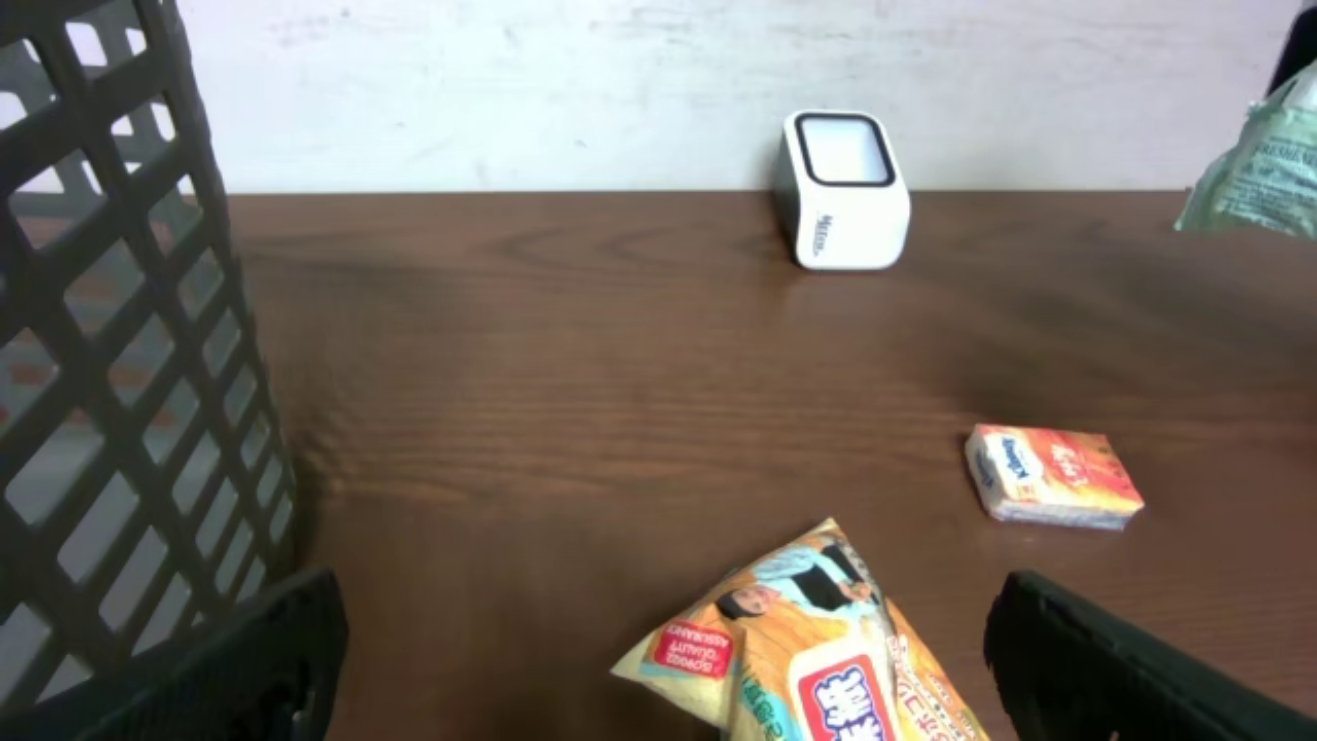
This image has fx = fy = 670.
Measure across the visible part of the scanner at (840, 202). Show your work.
Actual span ≈ 13.1 cm
Opposite edges: (840, 112), (840, 270)
Span in pixels = 270 - 112 = 158 px
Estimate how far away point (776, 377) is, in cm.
43.0
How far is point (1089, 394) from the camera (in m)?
0.442
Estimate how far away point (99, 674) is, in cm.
16.3
